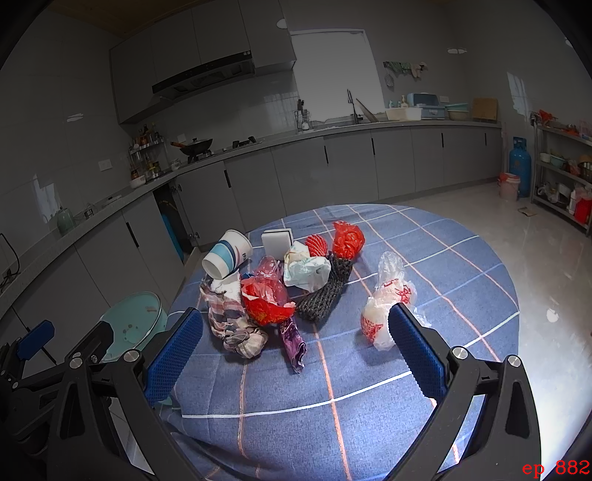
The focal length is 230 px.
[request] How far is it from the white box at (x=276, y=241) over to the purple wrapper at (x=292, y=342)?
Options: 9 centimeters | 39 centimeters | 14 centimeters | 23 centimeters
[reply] 23 centimeters
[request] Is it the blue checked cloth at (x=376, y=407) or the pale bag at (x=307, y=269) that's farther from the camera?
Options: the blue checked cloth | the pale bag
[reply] the pale bag
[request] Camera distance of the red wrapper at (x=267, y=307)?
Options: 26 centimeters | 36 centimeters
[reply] 26 centimeters
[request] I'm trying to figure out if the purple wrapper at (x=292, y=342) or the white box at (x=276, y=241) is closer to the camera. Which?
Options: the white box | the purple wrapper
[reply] the purple wrapper
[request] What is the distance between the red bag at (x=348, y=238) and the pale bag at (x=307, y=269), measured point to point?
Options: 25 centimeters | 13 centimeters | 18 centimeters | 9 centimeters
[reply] 13 centimeters
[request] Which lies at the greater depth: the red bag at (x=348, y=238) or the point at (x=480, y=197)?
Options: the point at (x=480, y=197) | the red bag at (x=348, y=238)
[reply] the point at (x=480, y=197)
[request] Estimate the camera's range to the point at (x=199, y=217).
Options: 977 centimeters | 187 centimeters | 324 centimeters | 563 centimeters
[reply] 187 centimeters
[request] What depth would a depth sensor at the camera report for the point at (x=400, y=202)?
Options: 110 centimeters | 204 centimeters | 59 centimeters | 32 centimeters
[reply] 204 centimeters
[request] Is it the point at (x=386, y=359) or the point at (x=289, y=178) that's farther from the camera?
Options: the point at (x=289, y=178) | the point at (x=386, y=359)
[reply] the point at (x=289, y=178)
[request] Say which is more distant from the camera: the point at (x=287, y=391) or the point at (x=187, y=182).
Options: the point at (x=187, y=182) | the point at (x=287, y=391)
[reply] the point at (x=187, y=182)
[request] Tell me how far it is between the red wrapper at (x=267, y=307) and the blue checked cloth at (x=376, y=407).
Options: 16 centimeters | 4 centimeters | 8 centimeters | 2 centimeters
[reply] 16 centimeters
